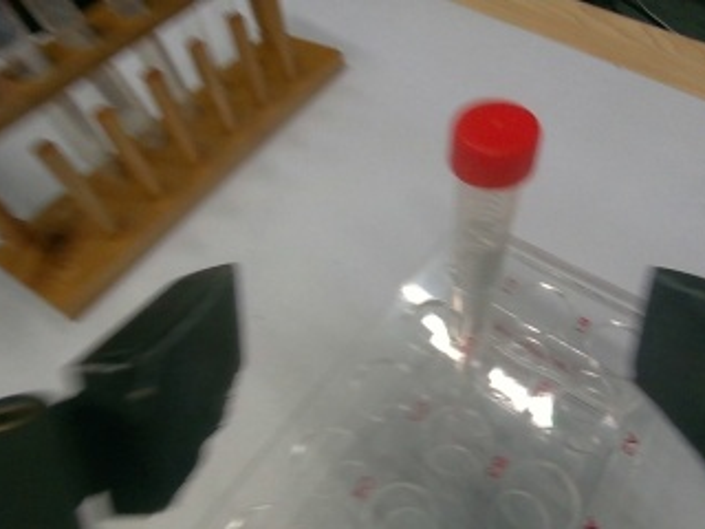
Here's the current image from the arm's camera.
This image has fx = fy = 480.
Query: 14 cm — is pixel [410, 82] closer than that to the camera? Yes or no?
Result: No
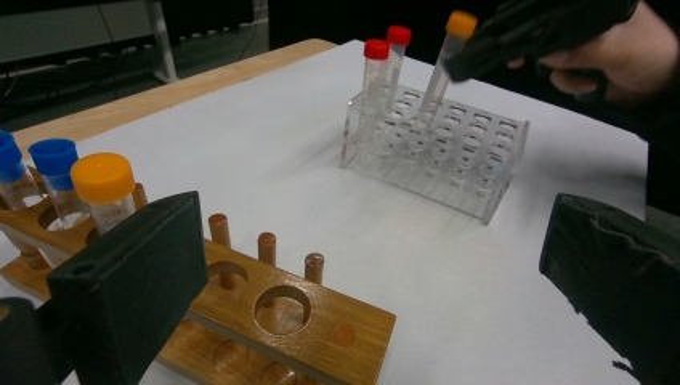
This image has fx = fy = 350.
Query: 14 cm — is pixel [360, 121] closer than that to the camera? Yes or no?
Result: No
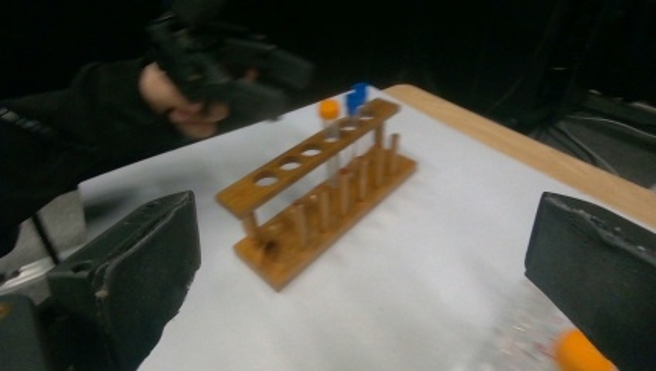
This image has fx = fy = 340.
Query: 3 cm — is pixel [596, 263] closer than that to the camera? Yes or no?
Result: No
